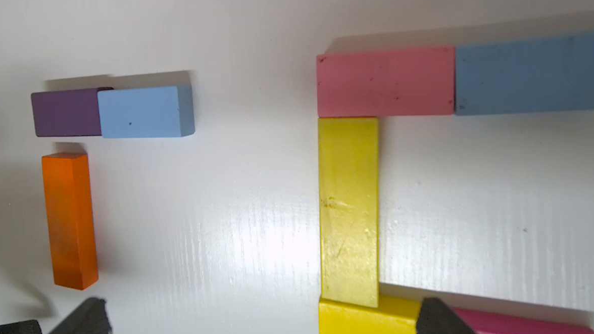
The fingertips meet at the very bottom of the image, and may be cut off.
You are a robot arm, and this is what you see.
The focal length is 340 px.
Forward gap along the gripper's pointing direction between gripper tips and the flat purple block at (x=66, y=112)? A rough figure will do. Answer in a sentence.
Measured along the approach axis, the fingertips are short of the flat purple block at (x=66, y=112) by 6 inches.
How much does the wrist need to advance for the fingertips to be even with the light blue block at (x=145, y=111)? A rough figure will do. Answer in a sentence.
For the fingertips to be even with the light blue block at (x=145, y=111), the arm must advance 5 inches.
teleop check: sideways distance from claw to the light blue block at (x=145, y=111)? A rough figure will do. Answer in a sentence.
Compared with the fingertips, the light blue block at (x=145, y=111) sits off to the side by 3 inches left.
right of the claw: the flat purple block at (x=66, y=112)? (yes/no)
No
